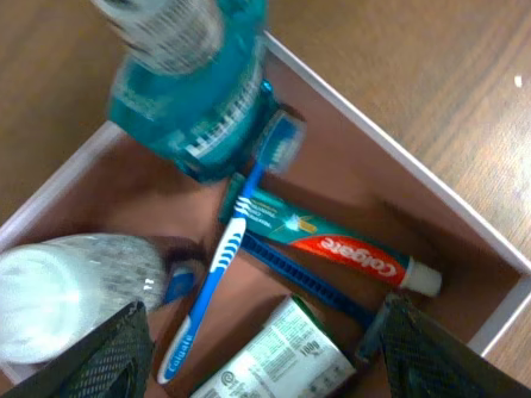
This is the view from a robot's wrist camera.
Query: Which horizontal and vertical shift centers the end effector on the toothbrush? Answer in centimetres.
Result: 0.9 to the right and 0.1 up
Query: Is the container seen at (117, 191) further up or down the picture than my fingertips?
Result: up
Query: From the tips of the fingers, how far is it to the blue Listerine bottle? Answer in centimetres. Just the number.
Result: 8.3
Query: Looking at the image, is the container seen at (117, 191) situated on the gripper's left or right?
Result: left
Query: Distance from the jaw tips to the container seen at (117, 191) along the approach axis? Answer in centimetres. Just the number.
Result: 16.8
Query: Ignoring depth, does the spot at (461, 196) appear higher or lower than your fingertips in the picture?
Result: higher
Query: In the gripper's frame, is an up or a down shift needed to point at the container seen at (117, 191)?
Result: down
